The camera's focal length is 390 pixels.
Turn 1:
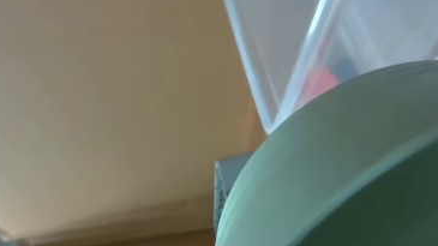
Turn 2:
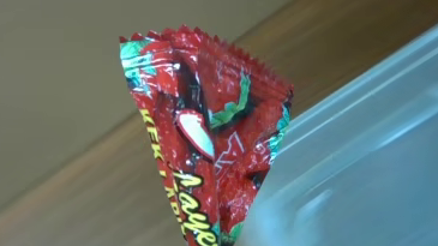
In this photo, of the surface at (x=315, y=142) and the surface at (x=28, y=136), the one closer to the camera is the surface at (x=315, y=142).
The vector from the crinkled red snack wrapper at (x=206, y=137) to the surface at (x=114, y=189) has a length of 11 inches.
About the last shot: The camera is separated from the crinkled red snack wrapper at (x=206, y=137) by 3 inches.
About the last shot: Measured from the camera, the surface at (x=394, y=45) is 12 inches away.
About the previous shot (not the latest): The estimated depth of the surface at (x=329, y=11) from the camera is 7 inches.
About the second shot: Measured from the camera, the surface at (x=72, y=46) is 10 inches away.
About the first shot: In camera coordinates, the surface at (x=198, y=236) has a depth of 50 inches.
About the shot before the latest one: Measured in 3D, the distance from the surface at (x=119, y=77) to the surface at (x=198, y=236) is 29 inches.
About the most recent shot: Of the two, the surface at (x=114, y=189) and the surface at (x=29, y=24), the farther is the surface at (x=114, y=189).
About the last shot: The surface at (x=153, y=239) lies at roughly 12 inches from the camera.
